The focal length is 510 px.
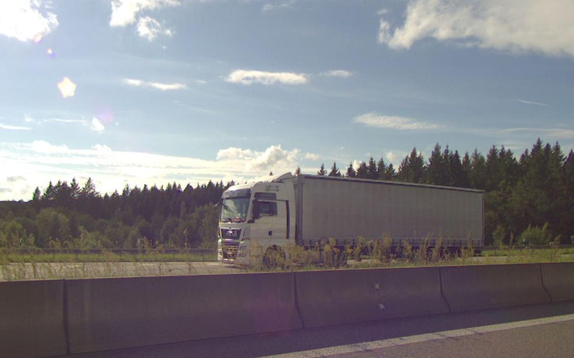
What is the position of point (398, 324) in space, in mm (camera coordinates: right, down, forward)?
(1645, 2098, 7824)

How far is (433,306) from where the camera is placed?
9602mm

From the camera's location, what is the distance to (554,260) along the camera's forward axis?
504 inches

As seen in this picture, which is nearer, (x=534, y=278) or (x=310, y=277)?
(x=310, y=277)

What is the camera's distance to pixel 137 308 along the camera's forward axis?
20.2 ft

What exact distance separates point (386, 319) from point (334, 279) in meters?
0.99

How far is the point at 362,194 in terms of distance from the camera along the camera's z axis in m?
25.2

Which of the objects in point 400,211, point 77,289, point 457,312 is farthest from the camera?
point 400,211

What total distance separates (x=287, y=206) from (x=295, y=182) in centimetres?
139

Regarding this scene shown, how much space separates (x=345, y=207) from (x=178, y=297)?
18.3 m

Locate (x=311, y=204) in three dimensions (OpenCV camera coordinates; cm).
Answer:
(105, 112, 2320)

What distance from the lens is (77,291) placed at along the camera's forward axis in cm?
578

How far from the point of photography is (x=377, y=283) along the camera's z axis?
9.03m

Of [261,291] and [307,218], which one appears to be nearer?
[261,291]

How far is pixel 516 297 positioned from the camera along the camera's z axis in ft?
37.0

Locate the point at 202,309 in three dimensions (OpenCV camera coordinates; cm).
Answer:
(-114, 170, 677)

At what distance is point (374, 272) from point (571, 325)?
2982 millimetres

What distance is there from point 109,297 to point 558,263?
10.9 meters

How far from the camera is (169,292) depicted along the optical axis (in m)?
6.52

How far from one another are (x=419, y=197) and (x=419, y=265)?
61.4 feet

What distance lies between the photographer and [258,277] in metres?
7.47

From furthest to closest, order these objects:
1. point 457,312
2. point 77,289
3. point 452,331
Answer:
1. point 457,312
2. point 452,331
3. point 77,289

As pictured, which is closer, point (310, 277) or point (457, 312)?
point (310, 277)
